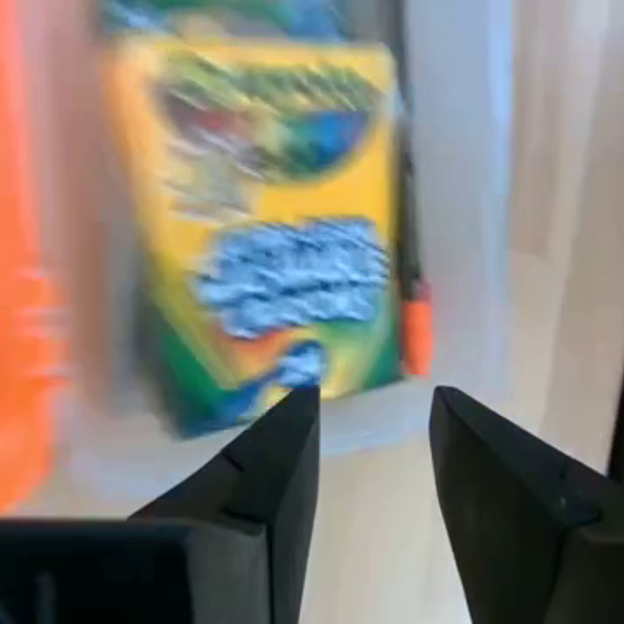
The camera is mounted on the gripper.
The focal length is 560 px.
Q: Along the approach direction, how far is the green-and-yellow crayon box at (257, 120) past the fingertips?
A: 4.9 cm
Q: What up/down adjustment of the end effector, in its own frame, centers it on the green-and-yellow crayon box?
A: up by 5.4 cm
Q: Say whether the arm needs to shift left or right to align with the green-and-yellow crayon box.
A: left
